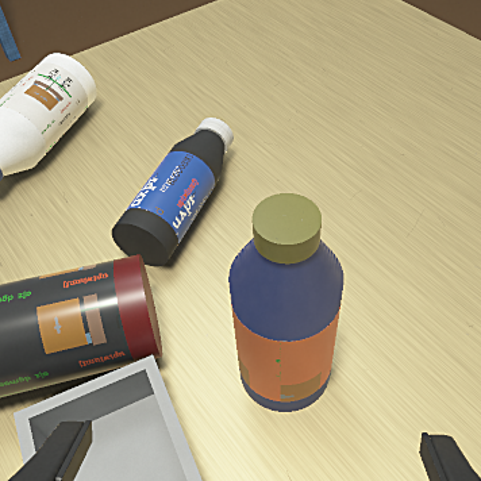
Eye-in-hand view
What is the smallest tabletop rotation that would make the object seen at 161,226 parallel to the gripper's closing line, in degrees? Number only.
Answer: 71
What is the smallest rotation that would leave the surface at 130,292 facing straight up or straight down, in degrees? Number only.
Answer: 18
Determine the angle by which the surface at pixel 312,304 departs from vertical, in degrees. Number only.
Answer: 29
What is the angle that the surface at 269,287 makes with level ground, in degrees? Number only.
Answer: 61
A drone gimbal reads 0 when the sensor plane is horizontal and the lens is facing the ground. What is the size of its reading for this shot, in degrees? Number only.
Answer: 40
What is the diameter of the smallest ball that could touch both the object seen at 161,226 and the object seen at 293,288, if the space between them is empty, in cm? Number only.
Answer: 8.0
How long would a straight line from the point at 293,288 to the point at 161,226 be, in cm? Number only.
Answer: 15.4
